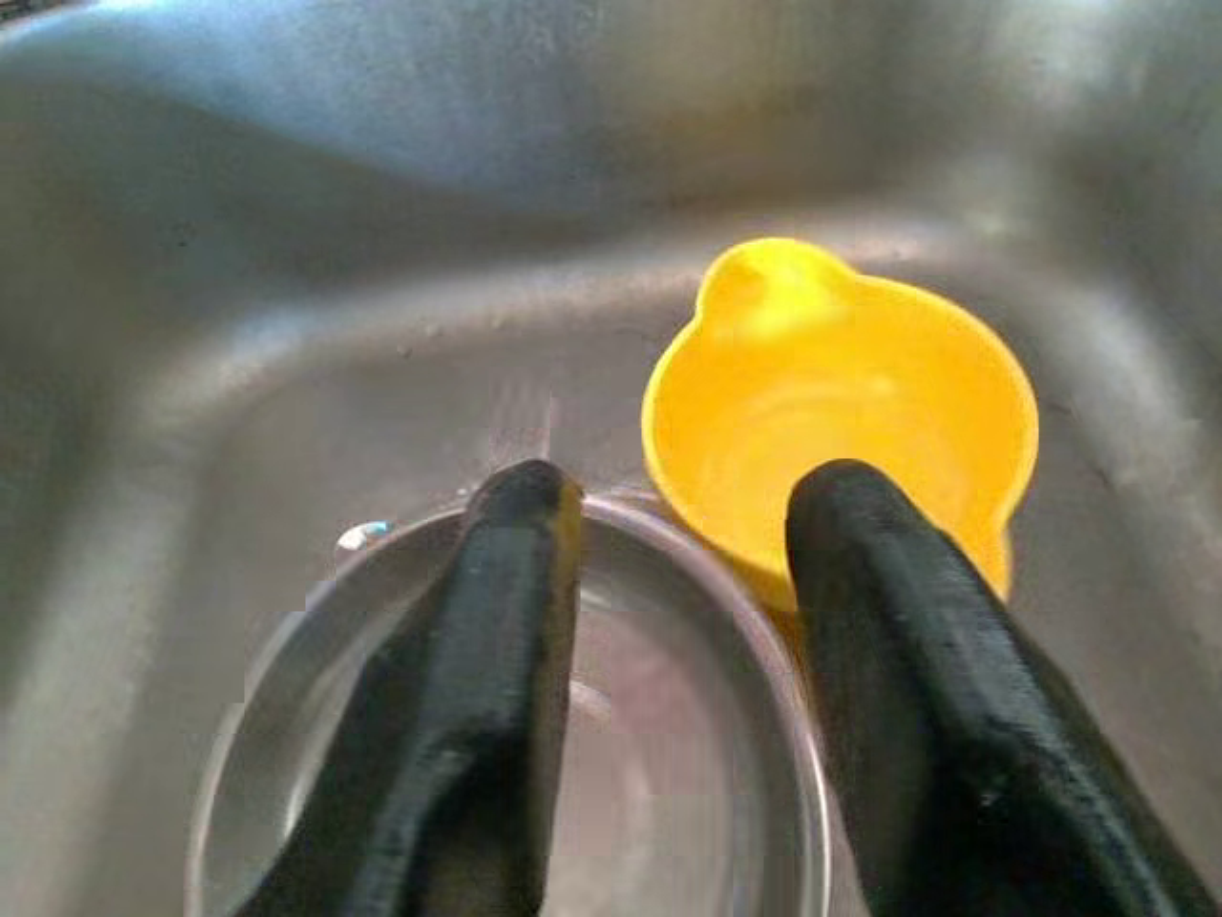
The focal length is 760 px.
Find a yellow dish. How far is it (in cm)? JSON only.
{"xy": [808, 362], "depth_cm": 23.0}
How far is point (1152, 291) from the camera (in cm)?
24.9
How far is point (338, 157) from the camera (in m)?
0.267
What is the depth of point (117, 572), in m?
0.268
